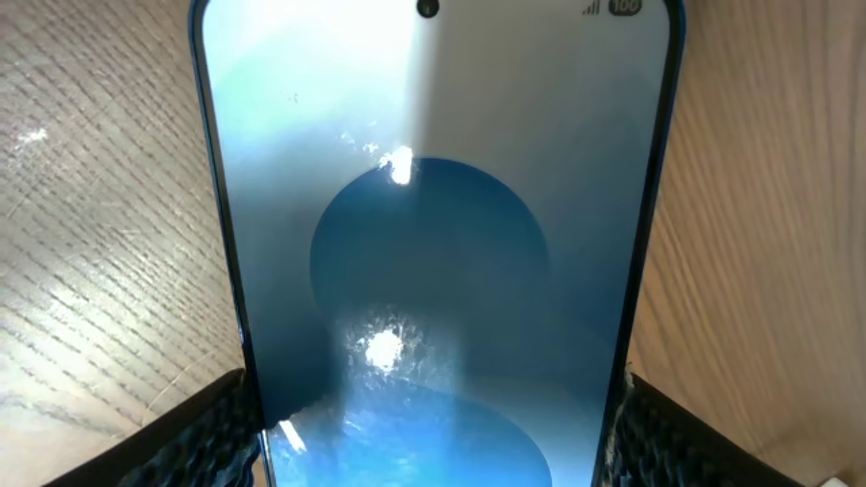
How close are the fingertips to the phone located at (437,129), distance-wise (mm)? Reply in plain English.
About 58 mm straight-line.
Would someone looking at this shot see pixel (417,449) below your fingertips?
Yes.
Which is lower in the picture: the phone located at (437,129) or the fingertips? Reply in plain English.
The fingertips are lower in the picture.
